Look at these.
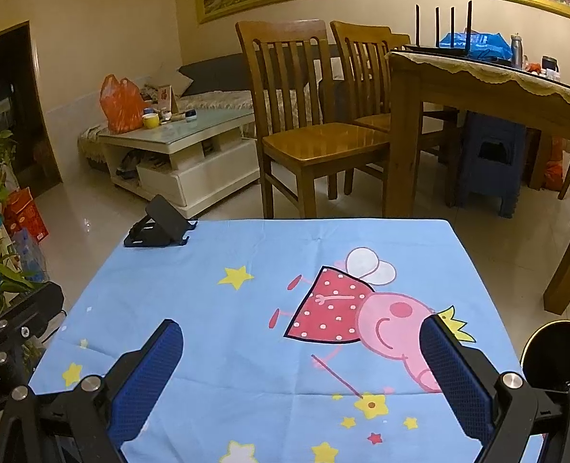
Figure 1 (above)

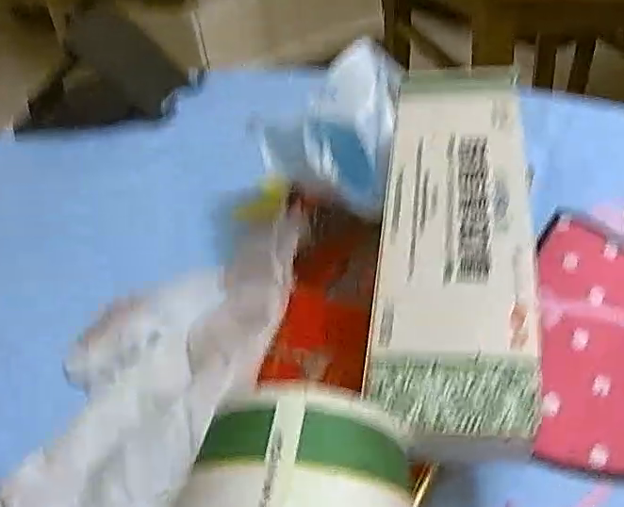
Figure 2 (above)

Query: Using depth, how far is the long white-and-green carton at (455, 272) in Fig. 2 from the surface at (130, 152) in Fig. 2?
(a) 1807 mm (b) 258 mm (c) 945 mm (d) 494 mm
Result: b
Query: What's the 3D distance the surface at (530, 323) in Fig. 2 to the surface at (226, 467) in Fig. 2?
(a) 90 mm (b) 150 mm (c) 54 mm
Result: a
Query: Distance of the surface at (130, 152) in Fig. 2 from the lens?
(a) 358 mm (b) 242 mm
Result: a
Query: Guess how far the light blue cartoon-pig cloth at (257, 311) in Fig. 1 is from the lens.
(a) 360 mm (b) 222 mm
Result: a
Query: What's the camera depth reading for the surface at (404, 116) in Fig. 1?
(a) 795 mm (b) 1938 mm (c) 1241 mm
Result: a
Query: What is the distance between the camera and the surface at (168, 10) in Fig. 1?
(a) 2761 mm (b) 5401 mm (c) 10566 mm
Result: a
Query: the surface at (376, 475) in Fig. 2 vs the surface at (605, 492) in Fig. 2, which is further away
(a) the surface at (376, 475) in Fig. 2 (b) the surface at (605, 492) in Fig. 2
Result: b
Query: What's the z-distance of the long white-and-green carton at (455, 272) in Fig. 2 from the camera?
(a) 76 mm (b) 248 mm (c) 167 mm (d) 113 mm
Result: c
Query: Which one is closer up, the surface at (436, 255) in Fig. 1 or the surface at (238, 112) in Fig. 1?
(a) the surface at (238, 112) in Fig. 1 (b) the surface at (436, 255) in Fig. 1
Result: b
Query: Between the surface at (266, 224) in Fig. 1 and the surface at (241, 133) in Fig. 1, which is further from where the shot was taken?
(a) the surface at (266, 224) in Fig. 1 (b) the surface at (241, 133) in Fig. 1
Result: b
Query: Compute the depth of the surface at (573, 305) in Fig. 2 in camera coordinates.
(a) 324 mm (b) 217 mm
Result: b
